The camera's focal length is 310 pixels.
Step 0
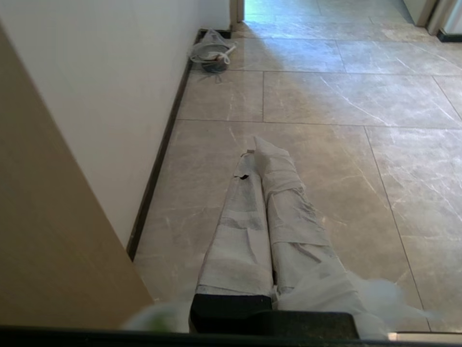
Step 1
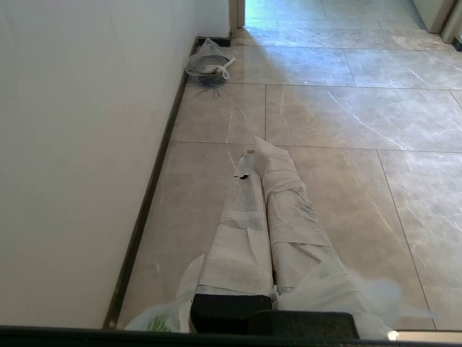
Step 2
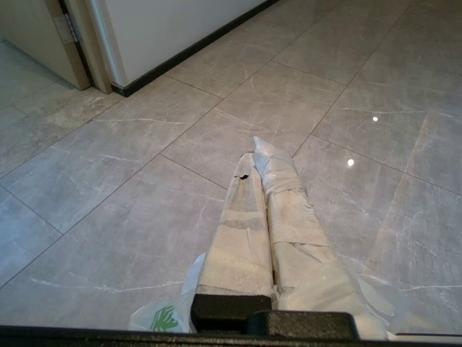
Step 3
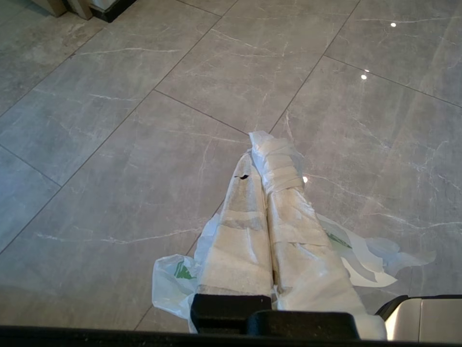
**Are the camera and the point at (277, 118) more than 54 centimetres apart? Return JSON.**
{"result": true}

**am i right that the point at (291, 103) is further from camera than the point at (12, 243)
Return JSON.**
{"result": true}

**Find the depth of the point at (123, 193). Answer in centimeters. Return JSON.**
{"result_cm": 84.1}

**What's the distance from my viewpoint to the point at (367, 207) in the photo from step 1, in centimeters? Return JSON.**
{"result_cm": 95.9}

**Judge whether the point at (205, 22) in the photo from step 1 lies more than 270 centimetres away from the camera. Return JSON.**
{"result": false}

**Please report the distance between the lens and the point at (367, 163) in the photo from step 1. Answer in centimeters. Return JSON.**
{"result_cm": 108.2}

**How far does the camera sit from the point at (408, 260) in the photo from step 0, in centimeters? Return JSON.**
{"result_cm": 84.9}

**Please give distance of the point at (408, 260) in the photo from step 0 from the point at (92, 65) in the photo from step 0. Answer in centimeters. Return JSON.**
{"result_cm": 92.2}

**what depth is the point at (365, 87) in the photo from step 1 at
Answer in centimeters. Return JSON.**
{"result_cm": 139.8}

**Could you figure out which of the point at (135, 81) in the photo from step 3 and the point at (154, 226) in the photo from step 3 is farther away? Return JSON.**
{"result": "point at (135, 81) in the photo from step 3"}

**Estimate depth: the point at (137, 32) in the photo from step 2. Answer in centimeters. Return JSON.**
{"result_cm": 128.7}

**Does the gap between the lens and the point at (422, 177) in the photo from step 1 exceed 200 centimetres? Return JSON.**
{"result": false}

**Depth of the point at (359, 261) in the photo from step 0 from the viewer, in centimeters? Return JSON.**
{"result_cm": 84.8}

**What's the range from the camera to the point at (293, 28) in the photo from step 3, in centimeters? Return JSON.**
{"result_cm": 111.5}

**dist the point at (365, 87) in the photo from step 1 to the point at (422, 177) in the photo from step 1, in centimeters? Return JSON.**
{"result_cm": 54.2}

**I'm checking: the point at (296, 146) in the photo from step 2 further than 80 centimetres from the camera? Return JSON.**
{"result": true}

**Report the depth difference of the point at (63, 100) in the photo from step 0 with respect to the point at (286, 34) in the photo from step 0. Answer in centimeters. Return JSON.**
{"result_cm": -129.3}

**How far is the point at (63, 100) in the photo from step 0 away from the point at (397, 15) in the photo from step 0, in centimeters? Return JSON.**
{"result_cm": 219.9}

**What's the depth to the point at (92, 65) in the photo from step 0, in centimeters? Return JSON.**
{"result_cm": 63.2}

